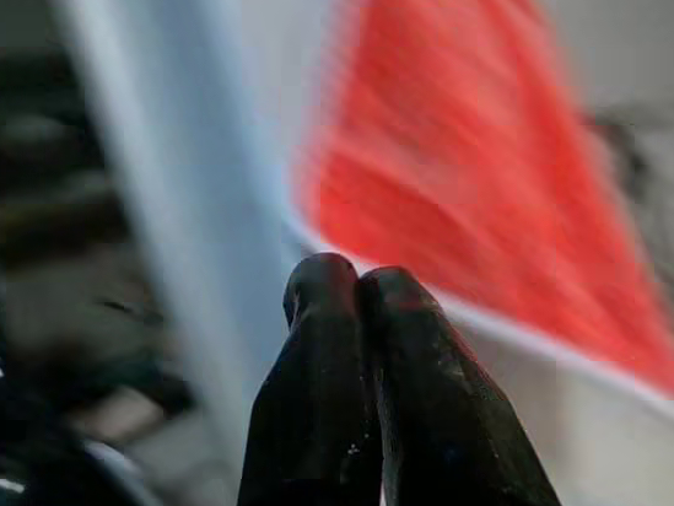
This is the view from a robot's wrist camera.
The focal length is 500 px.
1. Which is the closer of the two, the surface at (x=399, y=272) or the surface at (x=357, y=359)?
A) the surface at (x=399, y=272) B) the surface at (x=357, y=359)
B) the surface at (x=357, y=359)
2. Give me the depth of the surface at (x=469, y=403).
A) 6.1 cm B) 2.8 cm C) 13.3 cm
A) 6.1 cm
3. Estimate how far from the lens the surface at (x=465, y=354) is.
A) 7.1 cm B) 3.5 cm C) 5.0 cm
A) 7.1 cm
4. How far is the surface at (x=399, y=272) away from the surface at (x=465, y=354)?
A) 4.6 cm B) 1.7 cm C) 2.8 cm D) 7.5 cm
C) 2.8 cm
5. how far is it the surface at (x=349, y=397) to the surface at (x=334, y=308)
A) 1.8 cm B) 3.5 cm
A) 1.8 cm
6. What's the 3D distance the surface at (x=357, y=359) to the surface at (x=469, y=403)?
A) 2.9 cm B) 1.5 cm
B) 1.5 cm
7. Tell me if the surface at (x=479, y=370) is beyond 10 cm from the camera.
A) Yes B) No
B) No
